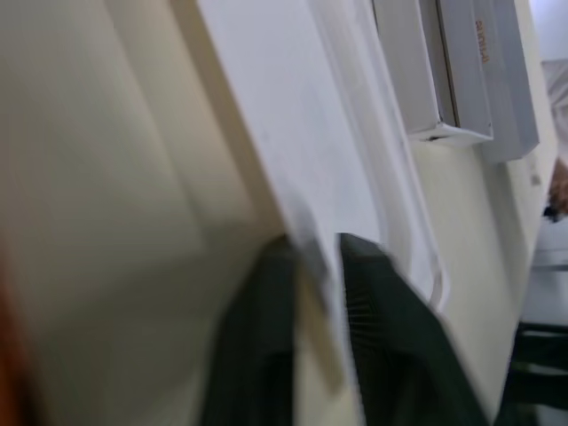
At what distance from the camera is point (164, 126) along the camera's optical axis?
86mm

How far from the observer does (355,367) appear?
77 mm

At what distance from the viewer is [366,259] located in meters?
0.078

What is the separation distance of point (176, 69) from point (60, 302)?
0.199ft

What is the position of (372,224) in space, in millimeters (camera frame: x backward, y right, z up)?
(-146, 37, -4)

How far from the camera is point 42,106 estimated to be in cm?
7.4

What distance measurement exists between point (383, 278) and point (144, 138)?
6.3cm

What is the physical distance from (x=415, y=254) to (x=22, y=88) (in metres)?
0.155

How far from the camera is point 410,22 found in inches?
6.55

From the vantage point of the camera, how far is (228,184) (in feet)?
0.300

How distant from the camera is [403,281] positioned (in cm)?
7.4

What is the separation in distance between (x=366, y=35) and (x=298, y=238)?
0.347ft

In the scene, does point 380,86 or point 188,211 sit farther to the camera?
point 380,86

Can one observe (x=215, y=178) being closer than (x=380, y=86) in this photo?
Yes

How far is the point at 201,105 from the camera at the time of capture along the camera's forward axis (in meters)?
0.092

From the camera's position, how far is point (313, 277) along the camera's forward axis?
101 millimetres

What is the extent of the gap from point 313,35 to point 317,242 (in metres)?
0.081

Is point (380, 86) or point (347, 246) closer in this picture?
point (347, 246)

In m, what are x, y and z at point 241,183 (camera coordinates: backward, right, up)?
(-0.093, -0.011, 0.008)

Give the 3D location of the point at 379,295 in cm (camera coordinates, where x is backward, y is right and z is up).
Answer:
(-6.8, 1.9, -1.6)

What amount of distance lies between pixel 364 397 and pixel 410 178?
0.393 ft
